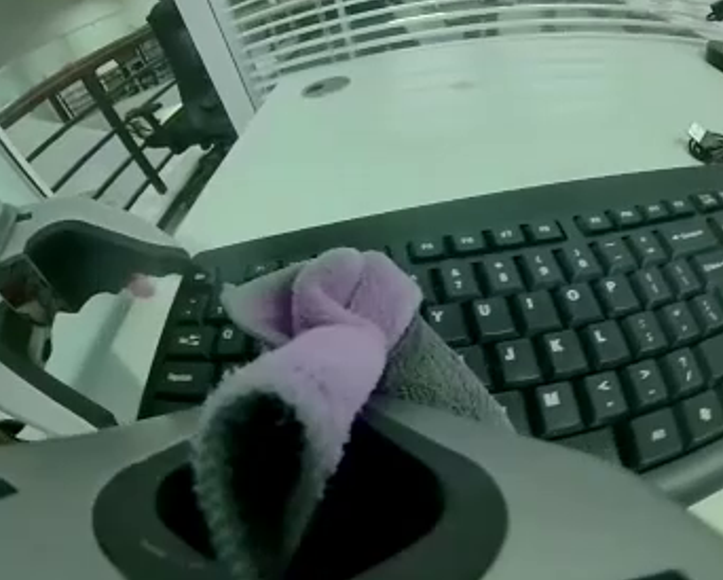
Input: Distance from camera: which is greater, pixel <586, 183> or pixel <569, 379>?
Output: Pixel <586, 183>
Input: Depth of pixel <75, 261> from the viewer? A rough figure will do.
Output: 15 cm
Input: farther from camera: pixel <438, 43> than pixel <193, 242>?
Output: Yes
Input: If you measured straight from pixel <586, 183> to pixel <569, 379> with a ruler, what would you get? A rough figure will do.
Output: 11 cm
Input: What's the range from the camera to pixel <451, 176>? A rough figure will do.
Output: 22 cm
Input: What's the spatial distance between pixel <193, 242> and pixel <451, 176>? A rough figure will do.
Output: 20 cm
